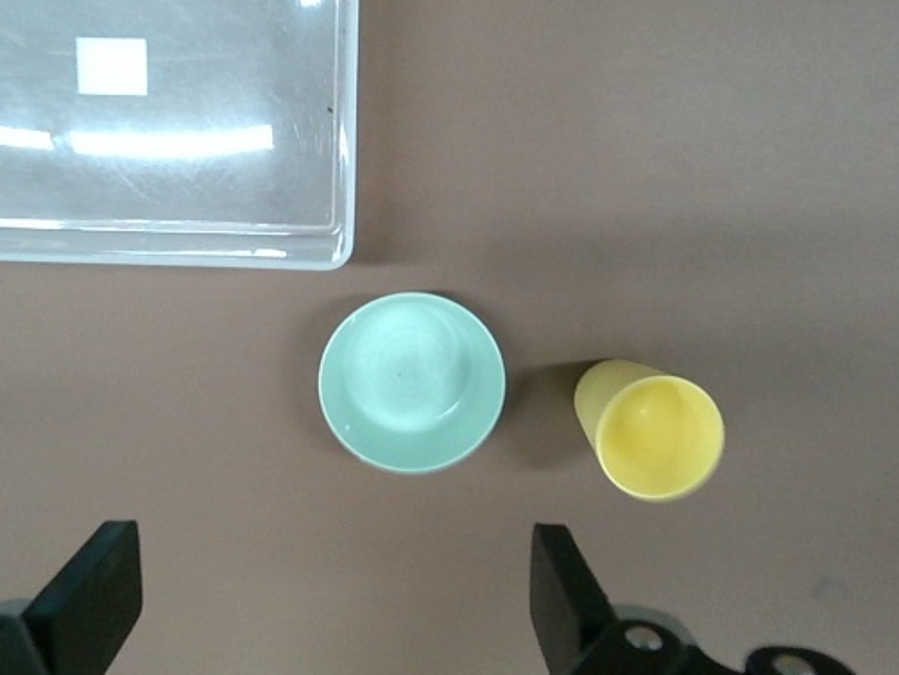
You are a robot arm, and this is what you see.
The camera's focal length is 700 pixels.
If I wanted my jaws lined up with the bowl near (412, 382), how far would I slide sideways? No need to be exact. 3 cm right
